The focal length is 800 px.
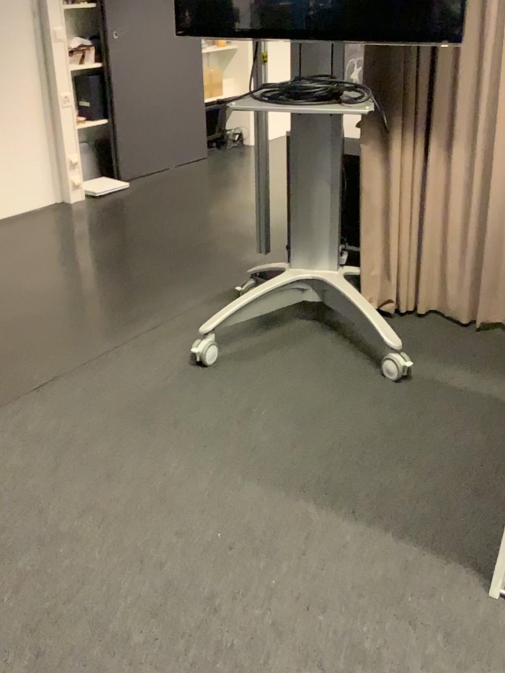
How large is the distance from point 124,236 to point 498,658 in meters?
3.47

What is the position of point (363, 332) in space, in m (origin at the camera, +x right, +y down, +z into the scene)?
(0.46, -0.02, 3.31)

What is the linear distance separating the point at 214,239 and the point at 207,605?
9.41ft

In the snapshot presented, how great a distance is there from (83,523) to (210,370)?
964mm

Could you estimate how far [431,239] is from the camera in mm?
3443

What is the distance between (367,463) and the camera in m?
2.56

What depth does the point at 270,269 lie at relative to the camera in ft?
13.0

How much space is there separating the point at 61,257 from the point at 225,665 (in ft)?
9.88

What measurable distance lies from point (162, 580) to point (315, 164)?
1819mm

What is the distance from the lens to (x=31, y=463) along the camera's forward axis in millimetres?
2619

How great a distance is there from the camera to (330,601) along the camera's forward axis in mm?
2032

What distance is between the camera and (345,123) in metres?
2.91

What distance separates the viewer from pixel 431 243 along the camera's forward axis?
3.45m

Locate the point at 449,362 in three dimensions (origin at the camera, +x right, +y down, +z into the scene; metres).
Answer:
(0.79, 0.11, 3.18)

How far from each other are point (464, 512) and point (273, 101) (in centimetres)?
158

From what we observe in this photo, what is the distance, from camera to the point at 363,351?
331cm

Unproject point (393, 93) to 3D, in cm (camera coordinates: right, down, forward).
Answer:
(58, -100, 322)

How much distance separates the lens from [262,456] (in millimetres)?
2621

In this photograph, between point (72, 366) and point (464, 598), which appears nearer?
point (464, 598)
